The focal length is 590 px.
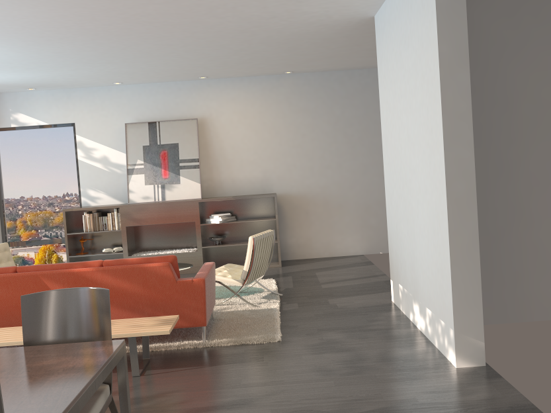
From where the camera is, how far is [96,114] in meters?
9.86

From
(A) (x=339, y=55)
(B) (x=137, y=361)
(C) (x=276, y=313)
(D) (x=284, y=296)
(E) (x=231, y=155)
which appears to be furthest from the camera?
(E) (x=231, y=155)

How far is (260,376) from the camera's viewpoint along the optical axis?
14.6 feet

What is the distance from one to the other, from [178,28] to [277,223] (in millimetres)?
3858

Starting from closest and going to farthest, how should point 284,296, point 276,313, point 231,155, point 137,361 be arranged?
point 137,361, point 276,313, point 284,296, point 231,155

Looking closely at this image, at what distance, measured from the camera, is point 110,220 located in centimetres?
933

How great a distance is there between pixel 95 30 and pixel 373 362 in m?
4.37

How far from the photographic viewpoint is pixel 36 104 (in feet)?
32.3

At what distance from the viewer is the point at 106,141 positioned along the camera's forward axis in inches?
389

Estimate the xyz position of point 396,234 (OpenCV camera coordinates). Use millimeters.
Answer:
(1252, 290, 6068)

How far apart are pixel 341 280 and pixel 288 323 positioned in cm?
217

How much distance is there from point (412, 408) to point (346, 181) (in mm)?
6528

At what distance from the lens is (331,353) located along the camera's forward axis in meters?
4.86

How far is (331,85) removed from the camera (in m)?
9.87

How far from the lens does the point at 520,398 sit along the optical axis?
3719 millimetres

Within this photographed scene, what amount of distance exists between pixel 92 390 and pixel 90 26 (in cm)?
453

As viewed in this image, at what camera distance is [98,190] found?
993 centimetres

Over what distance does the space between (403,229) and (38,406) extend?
4.14m

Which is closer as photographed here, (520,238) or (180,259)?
(520,238)

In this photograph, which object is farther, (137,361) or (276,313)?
(276,313)

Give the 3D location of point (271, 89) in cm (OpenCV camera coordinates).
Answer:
(-7, -198, 986)

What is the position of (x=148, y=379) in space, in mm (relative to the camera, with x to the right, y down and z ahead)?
(-981, 1335, 4556)

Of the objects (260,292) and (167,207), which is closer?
(260,292)
